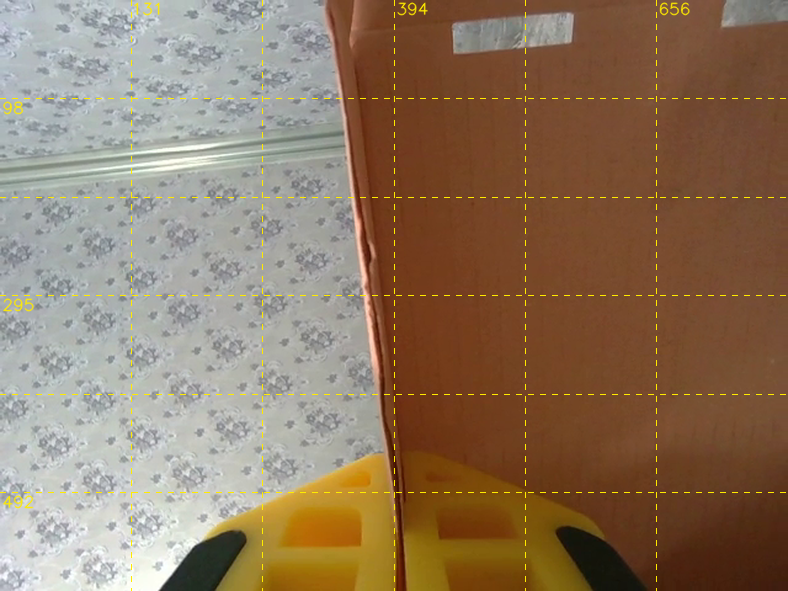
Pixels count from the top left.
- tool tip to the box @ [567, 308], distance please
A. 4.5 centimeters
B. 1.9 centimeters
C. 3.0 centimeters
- A
